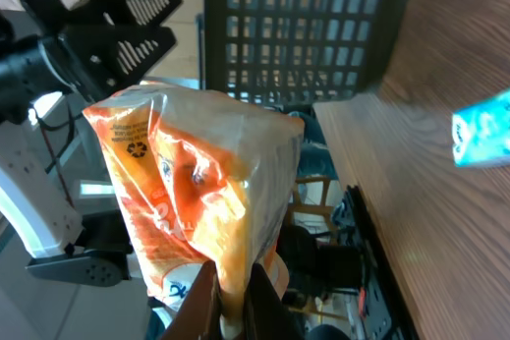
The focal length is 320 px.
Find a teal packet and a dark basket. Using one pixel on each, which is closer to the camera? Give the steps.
Teal packet: at (503, 128), depth ≈ 23.1 cm
Dark basket: at (298, 40), depth ≈ 43.4 cm
Compare the depths: 23.1 < 43.4
Answer: teal packet
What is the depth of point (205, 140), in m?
0.086
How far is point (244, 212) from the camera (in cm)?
7.9
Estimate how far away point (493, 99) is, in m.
0.243
